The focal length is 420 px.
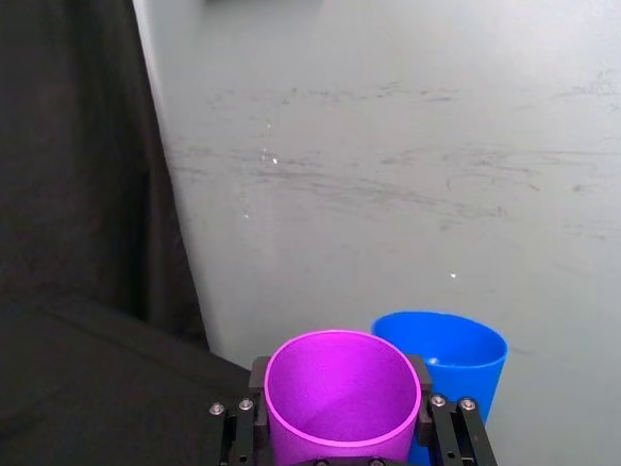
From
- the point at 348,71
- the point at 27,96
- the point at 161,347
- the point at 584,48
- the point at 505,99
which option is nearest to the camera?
the point at 584,48

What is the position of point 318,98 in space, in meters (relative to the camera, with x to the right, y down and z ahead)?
(0.012, -0.205, 0.639)

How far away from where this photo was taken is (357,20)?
564 mm

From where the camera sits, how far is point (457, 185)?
54.7 cm

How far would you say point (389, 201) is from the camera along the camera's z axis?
0.615 m

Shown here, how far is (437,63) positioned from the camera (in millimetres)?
518

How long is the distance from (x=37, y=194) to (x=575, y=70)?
0.792 m

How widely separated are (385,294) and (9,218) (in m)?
0.625

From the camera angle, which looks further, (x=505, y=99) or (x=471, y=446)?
(x=505, y=99)

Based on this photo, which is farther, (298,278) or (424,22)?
(298,278)

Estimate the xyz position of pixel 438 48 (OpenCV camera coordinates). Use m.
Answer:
(0.157, -0.226, 0.511)

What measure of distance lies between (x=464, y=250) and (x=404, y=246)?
0.289ft

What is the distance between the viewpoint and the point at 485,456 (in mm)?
121

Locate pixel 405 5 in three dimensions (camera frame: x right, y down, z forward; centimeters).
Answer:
(11.8, -28.3, 51.9)

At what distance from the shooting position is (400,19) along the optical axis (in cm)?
52.9

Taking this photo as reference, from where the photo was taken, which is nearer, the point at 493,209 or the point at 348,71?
the point at 493,209

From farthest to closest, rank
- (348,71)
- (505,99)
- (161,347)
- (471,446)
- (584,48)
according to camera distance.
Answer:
1. (348,71)
2. (161,347)
3. (505,99)
4. (584,48)
5. (471,446)

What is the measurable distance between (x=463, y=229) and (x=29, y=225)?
27.31 inches

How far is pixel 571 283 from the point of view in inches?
19.58

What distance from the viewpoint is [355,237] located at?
2.207 ft

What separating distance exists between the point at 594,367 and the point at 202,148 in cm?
73.5

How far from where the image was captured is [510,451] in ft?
2.027

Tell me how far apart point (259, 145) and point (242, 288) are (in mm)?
318
